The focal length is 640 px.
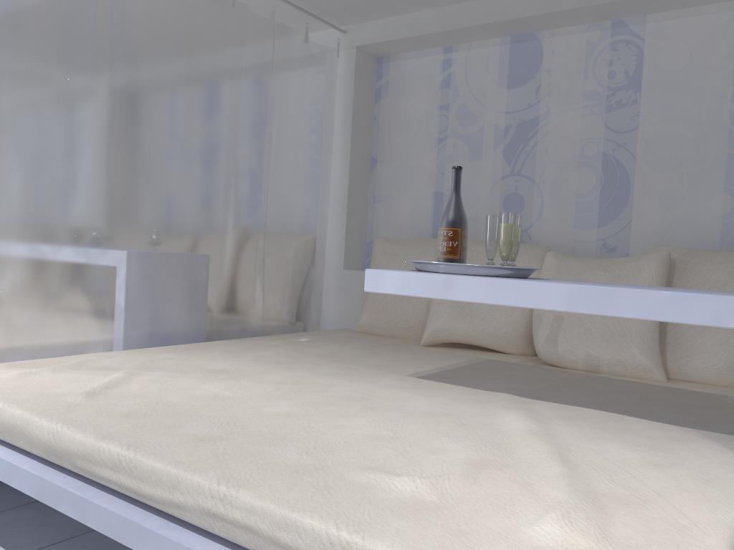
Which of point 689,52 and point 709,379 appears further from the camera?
point 689,52

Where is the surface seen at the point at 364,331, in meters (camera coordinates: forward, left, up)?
(3.11, 0.01, -0.28)

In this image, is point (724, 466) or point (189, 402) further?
point (189, 402)

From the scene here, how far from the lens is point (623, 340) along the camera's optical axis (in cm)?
233

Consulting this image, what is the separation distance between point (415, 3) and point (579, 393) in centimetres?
203

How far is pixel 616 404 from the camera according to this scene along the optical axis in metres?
1.81

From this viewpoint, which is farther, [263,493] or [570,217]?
[570,217]

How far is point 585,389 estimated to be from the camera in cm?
203

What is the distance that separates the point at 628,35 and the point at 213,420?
2.42 m

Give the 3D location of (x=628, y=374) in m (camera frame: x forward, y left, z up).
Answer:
(2.30, -0.94, -0.36)

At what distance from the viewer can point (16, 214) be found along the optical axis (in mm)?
2056

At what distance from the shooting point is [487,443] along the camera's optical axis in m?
1.34

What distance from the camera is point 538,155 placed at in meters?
2.99

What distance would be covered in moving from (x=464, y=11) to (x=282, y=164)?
112 centimetres

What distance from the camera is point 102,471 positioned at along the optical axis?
1212 mm

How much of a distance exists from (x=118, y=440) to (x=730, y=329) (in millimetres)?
2035

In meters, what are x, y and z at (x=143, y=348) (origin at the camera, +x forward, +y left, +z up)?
(2.46, 0.87, -0.28)

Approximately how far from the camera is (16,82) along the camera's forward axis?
2.05 m

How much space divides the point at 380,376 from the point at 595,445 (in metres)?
0.81

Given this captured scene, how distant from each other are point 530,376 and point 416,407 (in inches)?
29.5

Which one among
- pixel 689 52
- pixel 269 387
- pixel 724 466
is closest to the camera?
pixel 724 466

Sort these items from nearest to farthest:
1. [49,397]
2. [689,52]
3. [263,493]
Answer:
1. [263,493]
2. [49,397]
3. [689,52]

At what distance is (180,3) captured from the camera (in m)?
2.54
